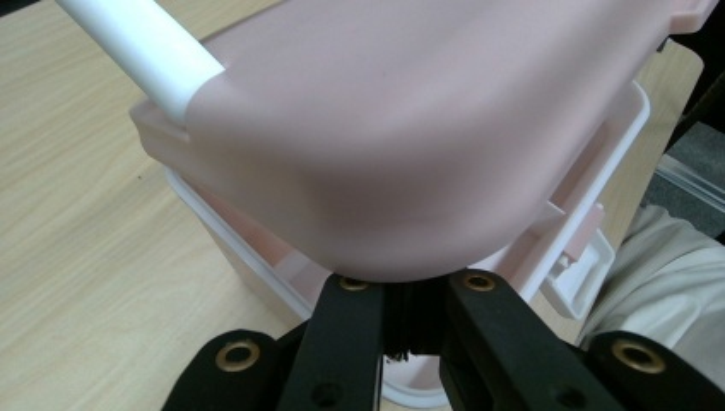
**Question:** Where along the depth axis is point (377, 238), counting from the camera in centimetres? No need to be exact. Say it as you would aloud.
**Answer:** eight centimetres

**Question:** Judging from the image, how far is point (147, 367) from point (377, 238) in centimetres? No need to be exact. Say it as you would aloud.
**Answer:** twenty-three centimetres

**Question:** Point (123, 245) is how far from the camera in centimetres? No need to be exact. Say it as you would aloud.
**Answer:** twenty-seven centimetres

